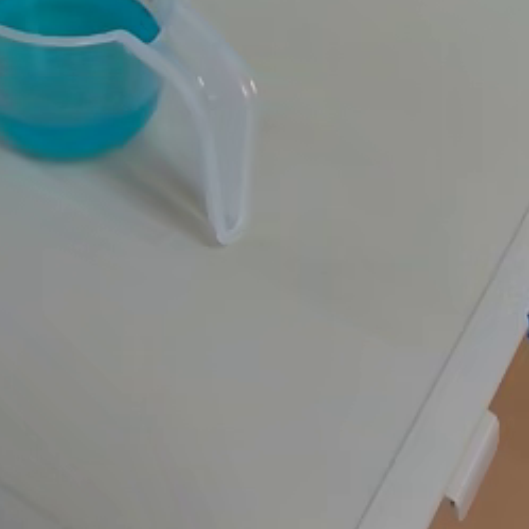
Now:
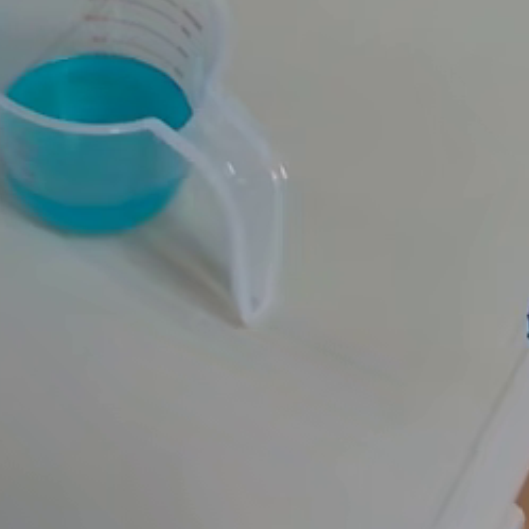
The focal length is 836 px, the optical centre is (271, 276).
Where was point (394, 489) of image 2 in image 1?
[370, 399]
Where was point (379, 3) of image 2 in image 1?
out of view
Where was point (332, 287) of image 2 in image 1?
[306, 208]
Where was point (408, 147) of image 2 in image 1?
[379, 71]
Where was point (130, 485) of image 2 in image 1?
[112, 400]
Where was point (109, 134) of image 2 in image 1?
[78, 49]
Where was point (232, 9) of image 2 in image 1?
out of view
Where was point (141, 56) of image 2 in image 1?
out of view
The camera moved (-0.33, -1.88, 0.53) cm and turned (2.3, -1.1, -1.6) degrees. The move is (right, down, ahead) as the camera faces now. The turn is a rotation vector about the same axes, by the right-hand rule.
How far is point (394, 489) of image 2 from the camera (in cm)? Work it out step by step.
Match in image 1: (370, 399)
Lens distortion: small
Without the rotation = (370, 399) rotated by (-2.3, 1.1, 1.6) degrees = (383, 437)
Parallax in y = 437 - 489 = -52 px
Pixels from centre = 437 - 276 = 161 px
Depth = (focal length * move down - pixels from centre * move ahead) / parallax = (836 * (-1.88) - 161 * 0.53) / (-52) = (-1571.68 - 85.33) / (-52) = -1657.01 / (-52) = 31.9 cm
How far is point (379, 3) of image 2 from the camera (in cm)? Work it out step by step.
Match in image 1: out of view, so can't triangulate
Estimated depth: about 43.2 cm
